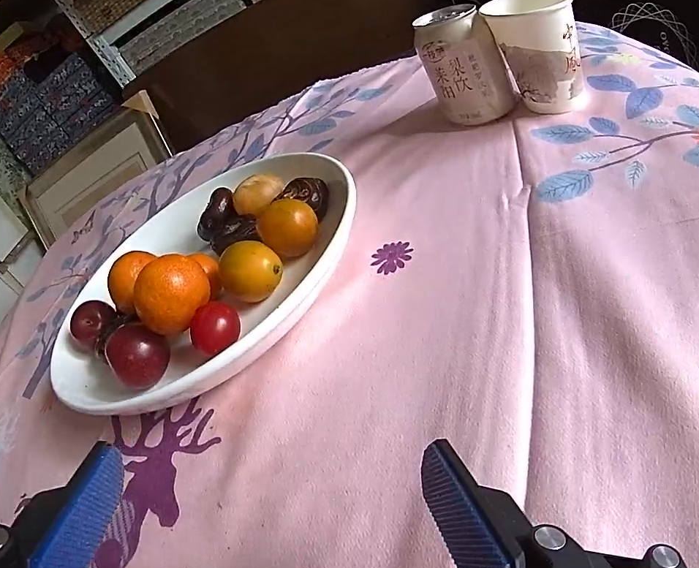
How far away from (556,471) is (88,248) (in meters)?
0.60

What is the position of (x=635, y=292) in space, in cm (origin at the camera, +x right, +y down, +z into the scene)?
(12.6, 0.0, 16.9)

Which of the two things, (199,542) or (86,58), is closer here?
(199,542)

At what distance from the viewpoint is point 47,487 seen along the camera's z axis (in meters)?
0.23

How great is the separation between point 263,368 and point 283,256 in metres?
0.08

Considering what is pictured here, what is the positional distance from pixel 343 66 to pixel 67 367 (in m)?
1.02

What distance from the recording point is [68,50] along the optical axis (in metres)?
1.15

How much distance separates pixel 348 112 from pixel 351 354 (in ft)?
1.06

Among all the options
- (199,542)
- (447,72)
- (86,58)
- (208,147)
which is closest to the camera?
(199,542)

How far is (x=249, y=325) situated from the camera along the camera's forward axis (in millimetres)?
259

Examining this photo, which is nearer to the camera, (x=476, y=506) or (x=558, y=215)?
(x=476, y=506)

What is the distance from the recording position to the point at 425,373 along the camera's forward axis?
19.4 centimetres

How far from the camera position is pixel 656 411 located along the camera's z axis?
131mm

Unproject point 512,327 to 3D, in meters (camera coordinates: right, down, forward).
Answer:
(0.073, 0.018, 0.190)

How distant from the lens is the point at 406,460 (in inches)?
6.57

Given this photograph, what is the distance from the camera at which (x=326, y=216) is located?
306 millimetres

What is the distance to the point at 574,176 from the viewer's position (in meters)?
0.24

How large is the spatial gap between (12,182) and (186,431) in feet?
5.34

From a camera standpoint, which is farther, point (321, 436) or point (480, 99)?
point (480, 99)

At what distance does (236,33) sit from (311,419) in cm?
112.6

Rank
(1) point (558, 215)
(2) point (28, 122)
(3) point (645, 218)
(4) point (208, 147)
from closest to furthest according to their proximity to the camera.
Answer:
(3) point (645, 218) → (1) point (558, 215) → (4) point (208, 147) → (2) point (28, 122)

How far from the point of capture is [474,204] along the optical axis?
0.26m

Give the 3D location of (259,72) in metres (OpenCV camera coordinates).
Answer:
(-0.217, -0.564, 1.085)
